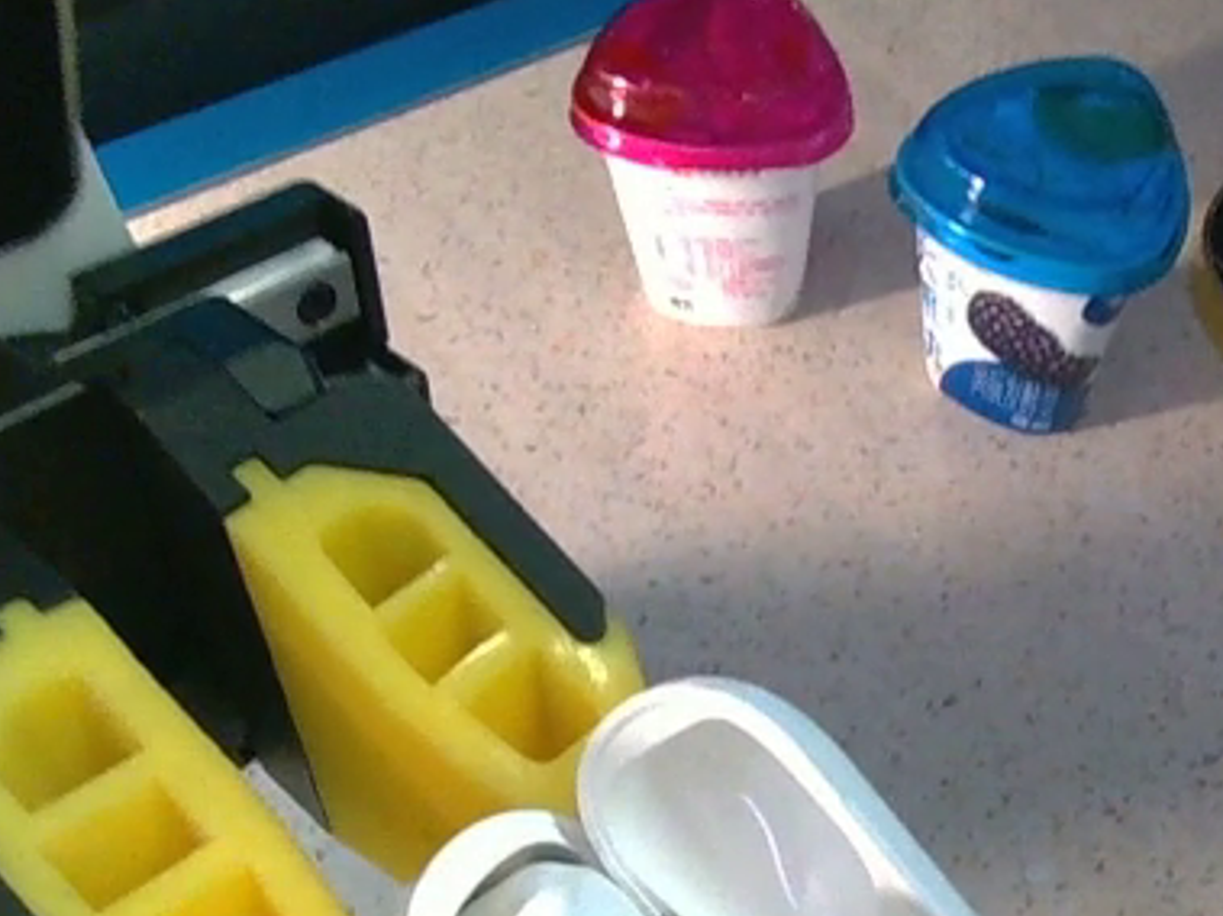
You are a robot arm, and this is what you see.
Q: gripper aperture needed for the blue-lidded cup at column 1040, row 237?
A: ~93 mm
Q: what depth is the pink-lidded cup at column 711, row 143 at
A: ~430 mm
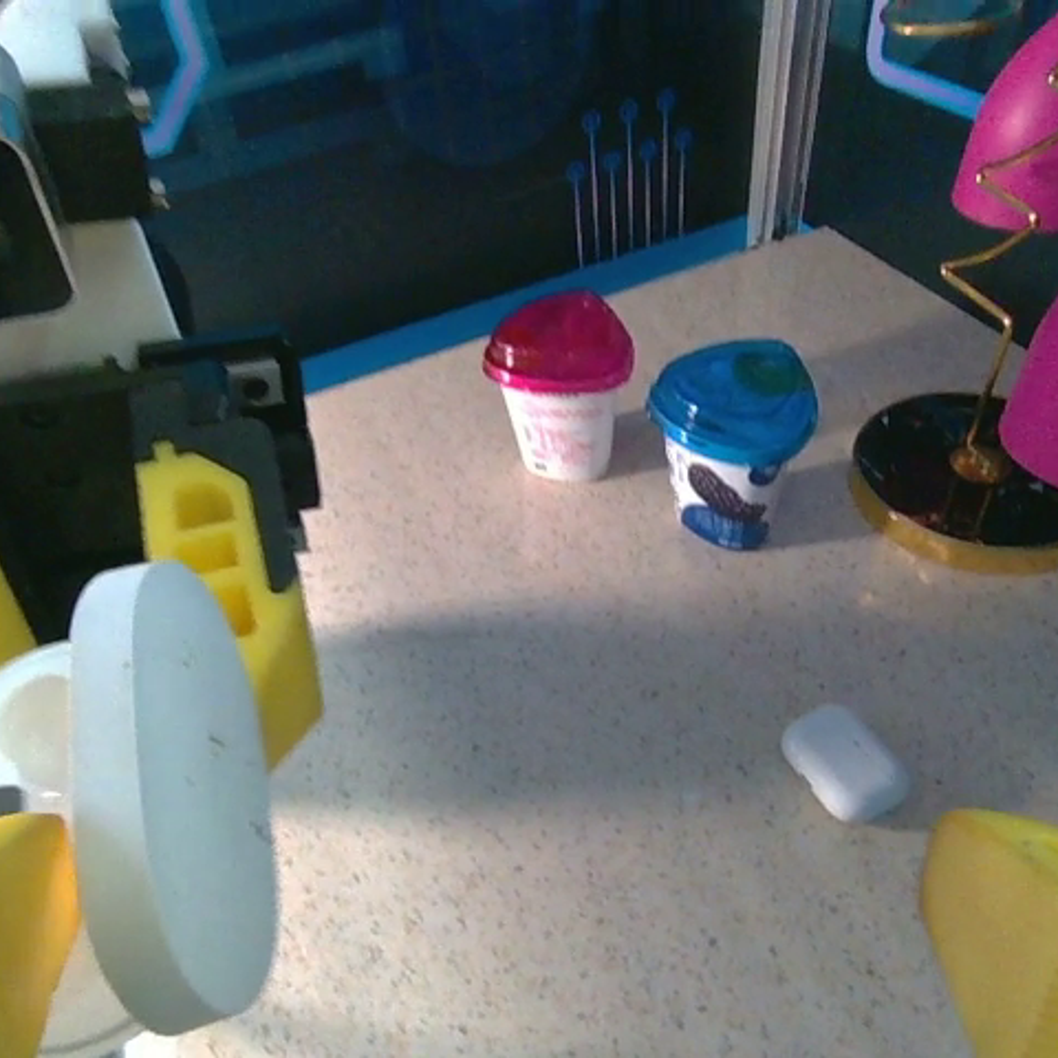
Q: what depth is the red-lidded cup at column 560, row 386 at
A: ~546 mm
